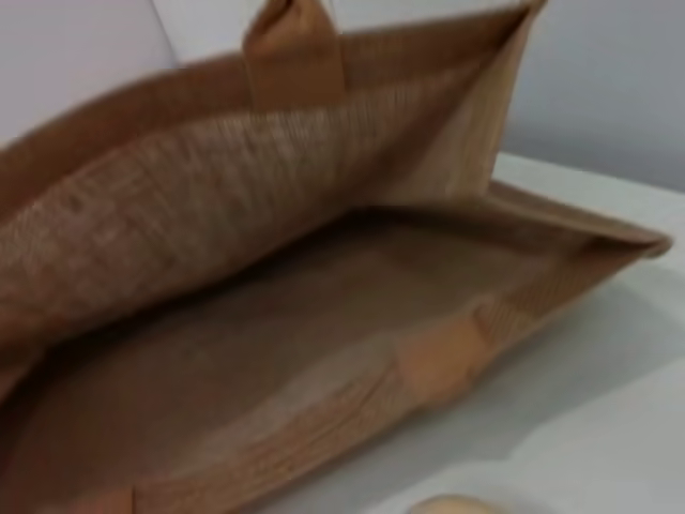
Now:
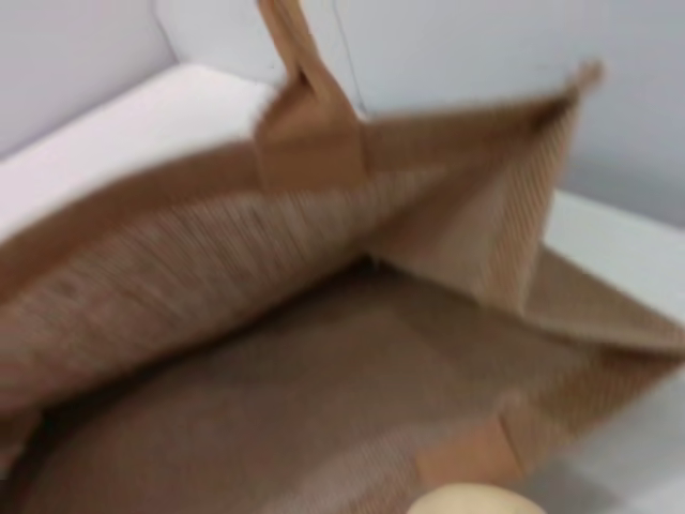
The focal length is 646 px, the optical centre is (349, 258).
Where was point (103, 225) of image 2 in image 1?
[108, 137]
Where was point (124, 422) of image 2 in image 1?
[125, 361]
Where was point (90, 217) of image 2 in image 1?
[96, 127]
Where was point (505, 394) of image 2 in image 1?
[478, 303]
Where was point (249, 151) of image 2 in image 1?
[241, 64]
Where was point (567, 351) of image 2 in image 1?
[534, 262]
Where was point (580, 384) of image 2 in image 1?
[545, 287]
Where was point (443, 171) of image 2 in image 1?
[416, 88]
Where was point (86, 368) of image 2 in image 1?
[89, 299]
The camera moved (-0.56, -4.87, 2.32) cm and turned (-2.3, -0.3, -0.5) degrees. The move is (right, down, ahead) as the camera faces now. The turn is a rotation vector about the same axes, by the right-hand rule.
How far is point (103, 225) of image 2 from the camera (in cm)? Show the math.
Same point in image 1: (108, 137)
Lens distortion: small
Without the rotation = (108, 137) rotated by (2.3, 0.3, 0.5) degrees = (111, 108)
Parallax in y = 108 - 225 = -117 px
Pixels from centre = 108 - 258 = -150 px
Depth = (focal length * move down - pixels from centre * move ahead) / parallax = (646 * (-4.87) - (-150) * 2.32) / (-117) = (-3146.02 - (-348)) / (-117) = -2798.02 / (-117) = 23.9 cm
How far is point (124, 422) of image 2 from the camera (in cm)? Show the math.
Same point in image 1: (125, 361)
Lens distortion: small
Without the rotation = (125, 361) rotated by (2.3, 0.3, 0.5) degrees = (129, 332)
Parallax in y = 332 - 422 = -90 px
Pixels from centre = 332 - 258 = 74 px
Depth = (focal length * move down - pixels from centre * move ahead) / parallax = (646 * (-4.87) - 74 * 2.32) / (-90) = (-3146.02 - 171.68) / (-90) = -3317.7 / (-90) = 36.9 cm
